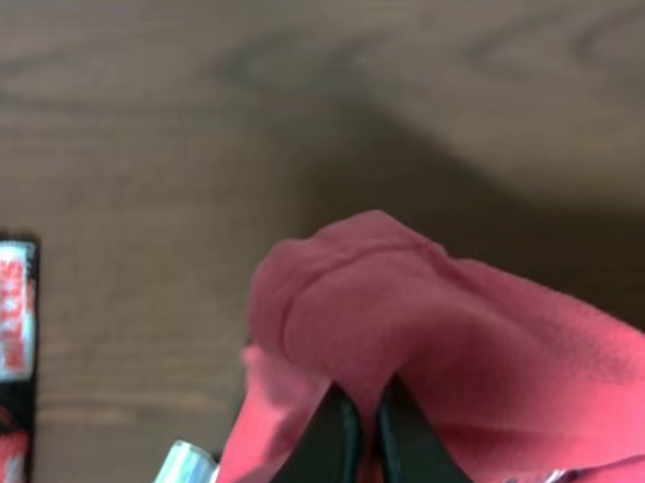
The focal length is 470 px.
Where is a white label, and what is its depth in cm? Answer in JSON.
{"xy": [15, 321], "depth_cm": 29.1}
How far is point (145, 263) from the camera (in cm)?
32.7
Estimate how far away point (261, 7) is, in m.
0.39
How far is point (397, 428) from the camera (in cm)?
7.0
